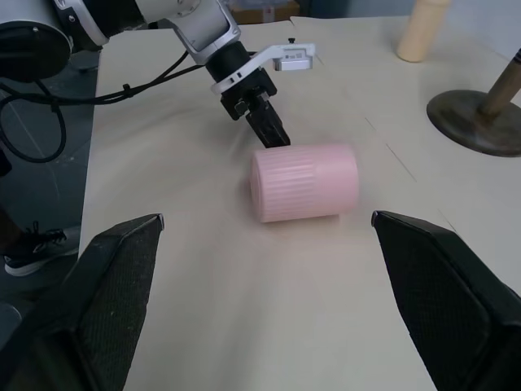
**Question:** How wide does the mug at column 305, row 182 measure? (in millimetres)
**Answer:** Maybe 72 millimetres.

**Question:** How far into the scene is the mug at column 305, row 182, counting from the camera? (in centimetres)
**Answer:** Depth: 29.1 centimetres.

